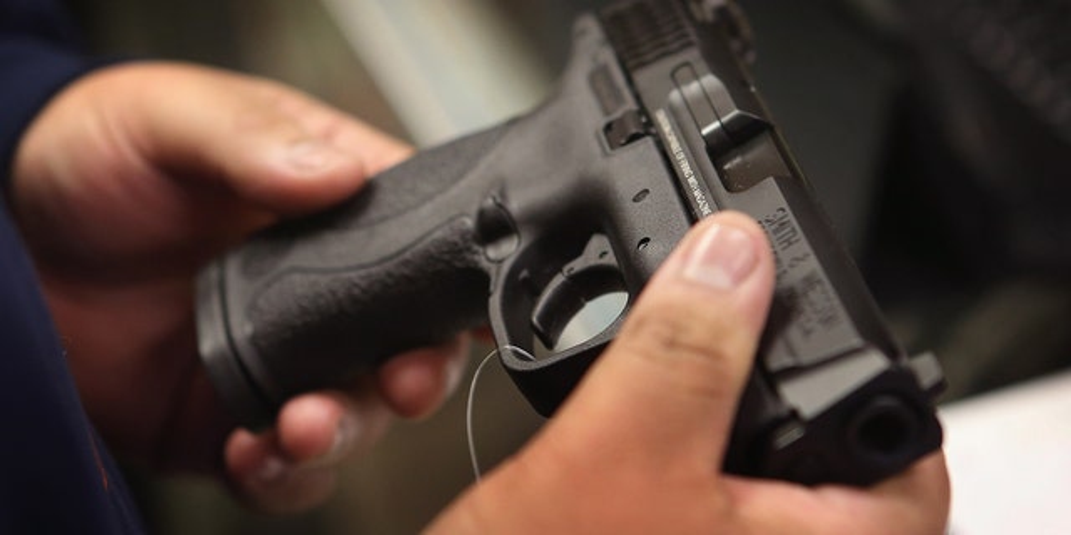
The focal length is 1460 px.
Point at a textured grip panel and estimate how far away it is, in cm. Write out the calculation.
Location: (348, 285)
Edge pixels: (211, 375), (502, 131)
Size in the image = sqrt((502 - 211)^2 + (375 - 131)^2) = 380 px
Actual size: about 10.0 cm
Distance = focal length * actual size / size in the image = 1460 * 10.0 / 380 = 38.4 cm
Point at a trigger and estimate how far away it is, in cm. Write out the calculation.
Location: (576, 290)
Edge pixels: (536, 335), (611, 249)
Size in the image = sqrt((611 - 536)^2 + (335 - 249)^2) = 114 px
Actual size: about 2.8 cm
Distance = focal length * actual size / size in the image = 1460 * 2.8 / 114 = 35.9 cm
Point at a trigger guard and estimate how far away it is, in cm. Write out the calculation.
Location: (556, 370)
Edge pixels: (517, 388), (623, 321)
Size in the image = sqrt((623 - 517)^2 + (388 - 321)^2) = 125 px
Actual size: about 2.8 cm
Distance = focal length * actual size / size in the image = 1460 * 2.8 / 125 = 32.7 cm
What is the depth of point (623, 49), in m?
0.374
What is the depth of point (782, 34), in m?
0.547
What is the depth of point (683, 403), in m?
0.285
